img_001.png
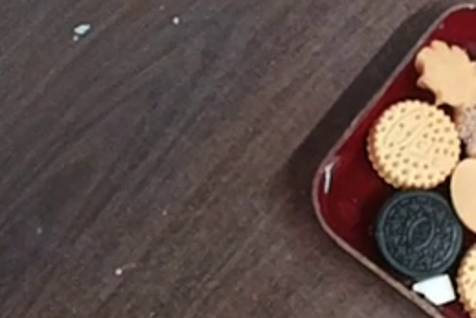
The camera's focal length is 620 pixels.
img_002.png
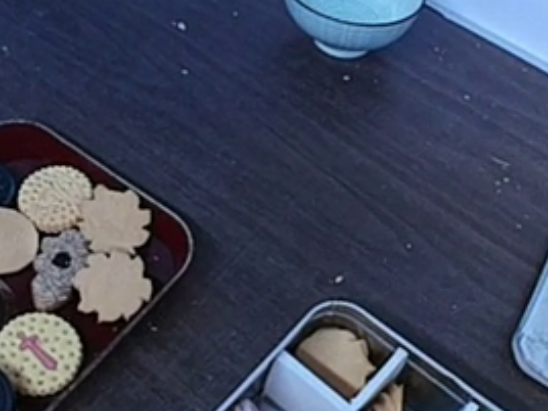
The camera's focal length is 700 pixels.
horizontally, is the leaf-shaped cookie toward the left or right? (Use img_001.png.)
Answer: right
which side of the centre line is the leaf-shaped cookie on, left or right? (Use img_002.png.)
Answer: left
